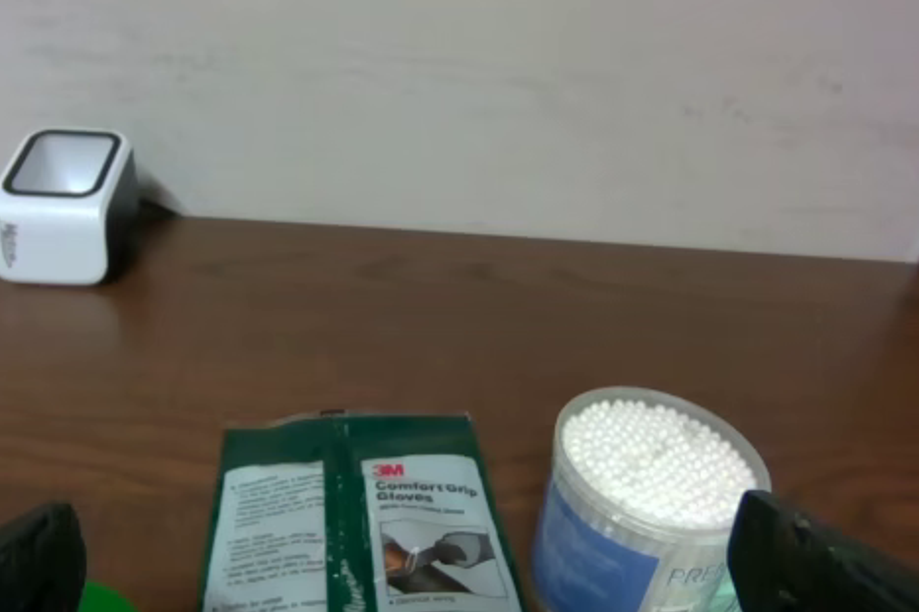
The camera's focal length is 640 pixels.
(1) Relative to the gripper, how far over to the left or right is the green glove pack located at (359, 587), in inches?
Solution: Left 0.6 in
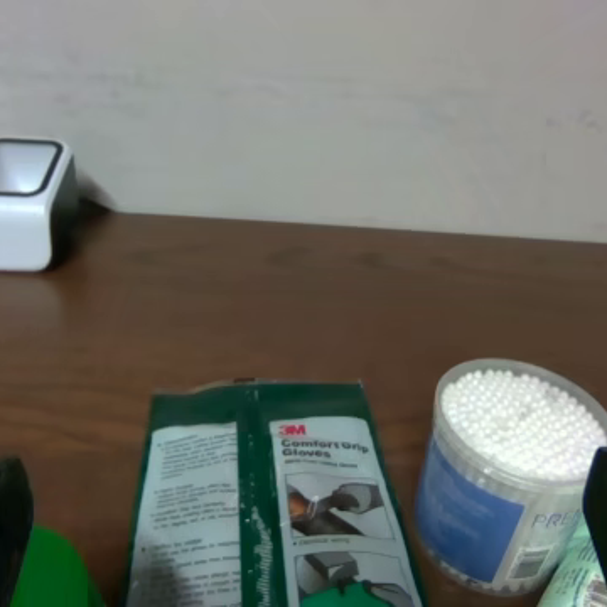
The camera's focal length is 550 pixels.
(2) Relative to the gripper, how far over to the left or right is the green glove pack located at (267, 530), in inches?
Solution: Left 0.6 in
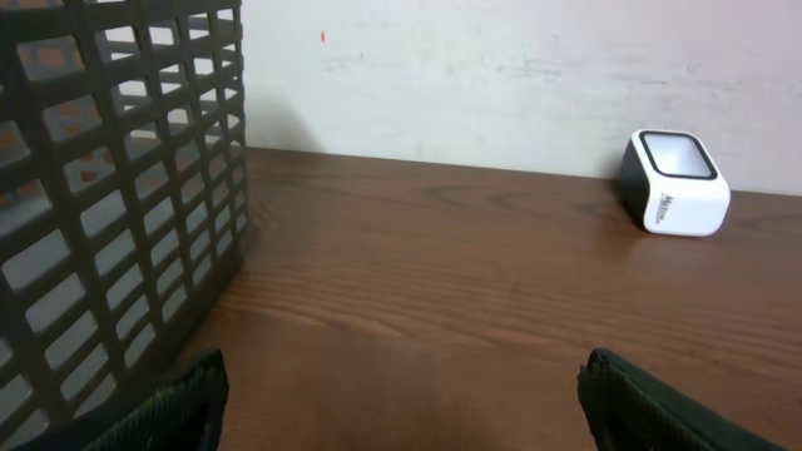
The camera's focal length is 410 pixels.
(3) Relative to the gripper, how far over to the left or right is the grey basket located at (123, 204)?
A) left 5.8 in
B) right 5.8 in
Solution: A) left 5.8 in
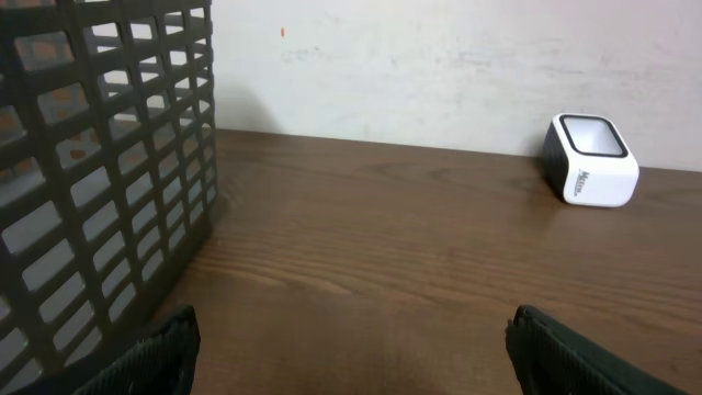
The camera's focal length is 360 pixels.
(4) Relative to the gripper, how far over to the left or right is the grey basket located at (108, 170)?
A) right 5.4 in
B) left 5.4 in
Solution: B) left 5.4 in
